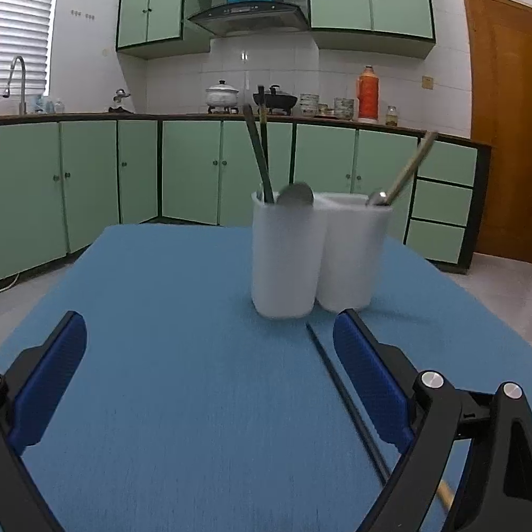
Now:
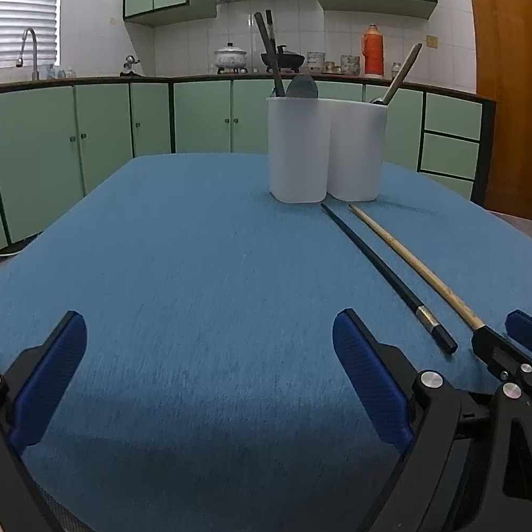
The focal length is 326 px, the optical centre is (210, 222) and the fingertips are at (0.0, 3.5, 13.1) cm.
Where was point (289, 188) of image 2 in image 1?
[273, 302]
